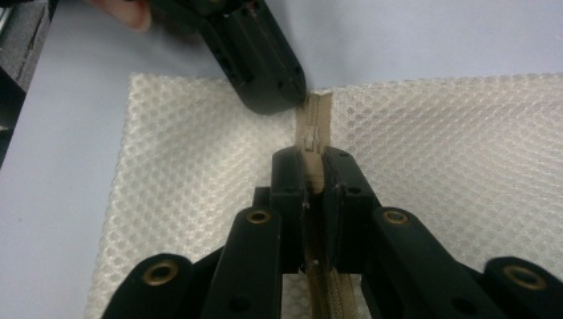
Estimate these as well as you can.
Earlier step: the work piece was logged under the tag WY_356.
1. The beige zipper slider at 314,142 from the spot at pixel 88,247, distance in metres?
about 0.093 metres
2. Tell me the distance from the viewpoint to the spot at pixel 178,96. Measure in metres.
about 0.123 metres
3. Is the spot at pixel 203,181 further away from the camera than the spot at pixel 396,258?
yes
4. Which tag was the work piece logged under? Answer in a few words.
WY_356
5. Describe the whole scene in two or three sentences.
A black gripper holds the pull of a zipper that runs through a cream, textured mesh fabric. The fabric is spread on a pale surface, and a second black tool or gripper part reaches in from the top, near the end of the zipper. Part of a person's finger shows at the top left.
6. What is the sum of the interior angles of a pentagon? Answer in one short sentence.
The interior angles of a pentagon add up to 540 degrees.
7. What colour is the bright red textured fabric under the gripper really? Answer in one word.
Cream
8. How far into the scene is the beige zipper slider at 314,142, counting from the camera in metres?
about 0.102 metres
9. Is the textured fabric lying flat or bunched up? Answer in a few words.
Lying flat
